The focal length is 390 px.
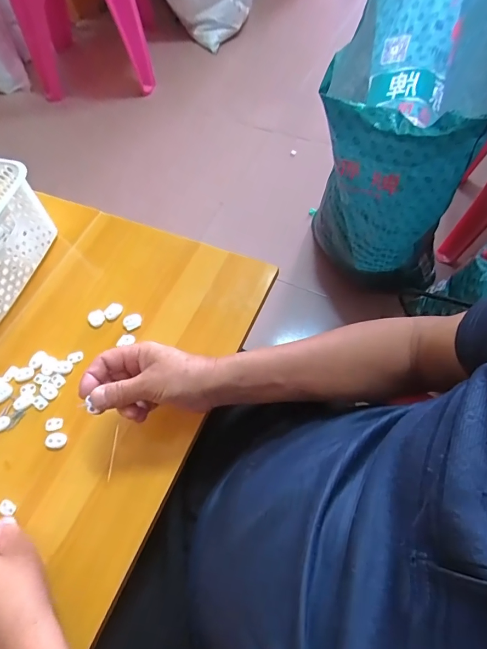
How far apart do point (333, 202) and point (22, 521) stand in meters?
0.801

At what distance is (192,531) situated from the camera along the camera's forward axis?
452 millimetres

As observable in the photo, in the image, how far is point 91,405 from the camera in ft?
1.262

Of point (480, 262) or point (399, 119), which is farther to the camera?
point (480, 262)

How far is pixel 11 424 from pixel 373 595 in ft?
1.405

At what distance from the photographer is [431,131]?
0.551 metres

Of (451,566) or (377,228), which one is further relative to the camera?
(377,228)

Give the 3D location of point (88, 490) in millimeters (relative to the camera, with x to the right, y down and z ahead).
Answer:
(-168, 181, 436)

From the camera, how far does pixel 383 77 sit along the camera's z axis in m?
0.798

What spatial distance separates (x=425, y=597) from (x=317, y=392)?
0.733ft

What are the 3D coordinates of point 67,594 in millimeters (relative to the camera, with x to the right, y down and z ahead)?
(-172, 266, 394)

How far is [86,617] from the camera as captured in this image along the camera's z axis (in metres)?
0.382

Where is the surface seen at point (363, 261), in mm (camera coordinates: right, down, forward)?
(271, -140, 865)

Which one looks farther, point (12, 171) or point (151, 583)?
point (12, 171)

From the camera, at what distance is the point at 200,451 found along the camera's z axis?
0.465m

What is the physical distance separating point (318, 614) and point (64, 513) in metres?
0.295

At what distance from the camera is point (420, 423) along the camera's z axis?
268 mm

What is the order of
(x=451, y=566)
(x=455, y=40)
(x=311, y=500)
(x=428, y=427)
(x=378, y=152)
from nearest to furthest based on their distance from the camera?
(x=451, y=566)
(x=428, y=427)
(x=311, y=500)
(x=378, y=152)
(x=455, y=40)

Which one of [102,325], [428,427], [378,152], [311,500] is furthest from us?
[378,152]

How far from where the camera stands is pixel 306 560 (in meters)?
0.274

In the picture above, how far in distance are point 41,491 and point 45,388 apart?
4.61 inches

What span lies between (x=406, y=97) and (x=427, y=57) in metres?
0.080

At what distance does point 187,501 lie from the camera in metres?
0.459
